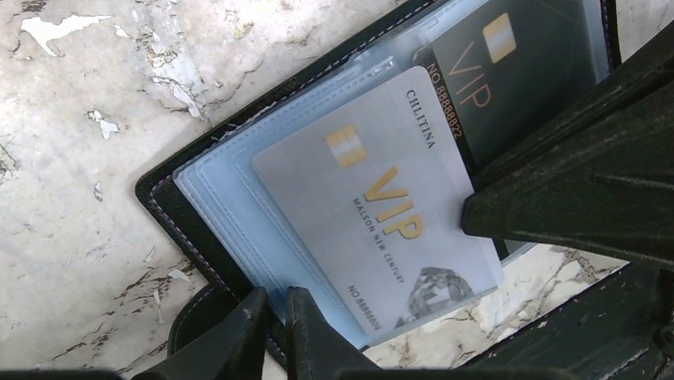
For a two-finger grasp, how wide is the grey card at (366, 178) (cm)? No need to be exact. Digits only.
5
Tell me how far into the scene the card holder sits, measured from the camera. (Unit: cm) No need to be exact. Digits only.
13
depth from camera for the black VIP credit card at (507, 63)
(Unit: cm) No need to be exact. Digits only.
13
